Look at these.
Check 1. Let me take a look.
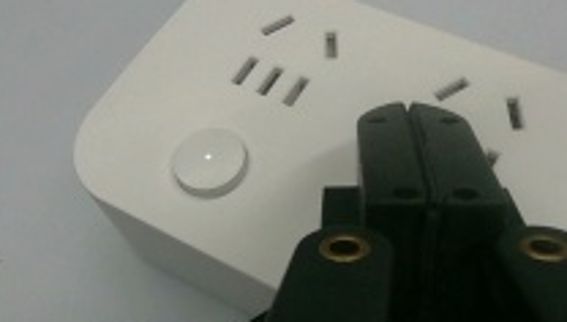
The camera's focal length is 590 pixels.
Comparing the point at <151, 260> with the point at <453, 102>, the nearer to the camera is the point at <453, 102>.
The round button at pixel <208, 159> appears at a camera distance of 0.12m.
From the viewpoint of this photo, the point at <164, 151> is 0.13m away.
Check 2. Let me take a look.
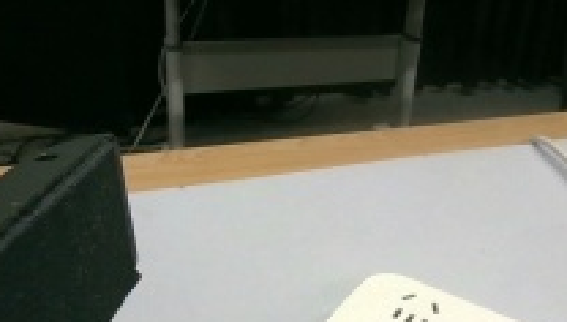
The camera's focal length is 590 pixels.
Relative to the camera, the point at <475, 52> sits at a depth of 2.76m.
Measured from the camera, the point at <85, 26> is 1.91m away.
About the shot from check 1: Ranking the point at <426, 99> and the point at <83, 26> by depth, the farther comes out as the point at <83, 26>.
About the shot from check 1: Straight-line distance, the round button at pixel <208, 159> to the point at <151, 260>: 0.03m.
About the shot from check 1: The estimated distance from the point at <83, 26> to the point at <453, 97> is 0.12m.
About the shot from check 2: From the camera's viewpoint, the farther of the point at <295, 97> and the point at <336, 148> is the point at <295, 97>.
